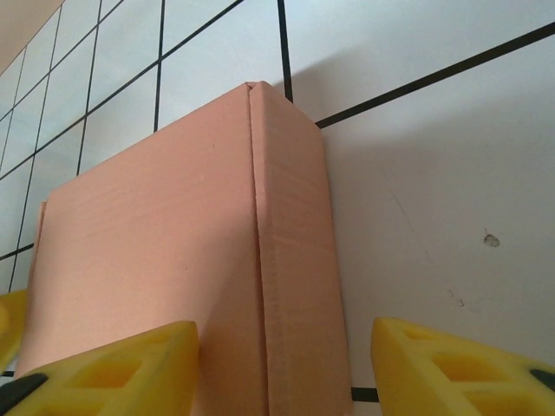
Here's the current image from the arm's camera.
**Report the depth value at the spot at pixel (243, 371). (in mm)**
87

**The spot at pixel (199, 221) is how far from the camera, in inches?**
4.3

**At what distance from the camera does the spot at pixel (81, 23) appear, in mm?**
347

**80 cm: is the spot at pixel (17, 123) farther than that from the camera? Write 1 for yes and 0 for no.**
0

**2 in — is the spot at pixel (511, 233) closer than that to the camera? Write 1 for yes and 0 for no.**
0

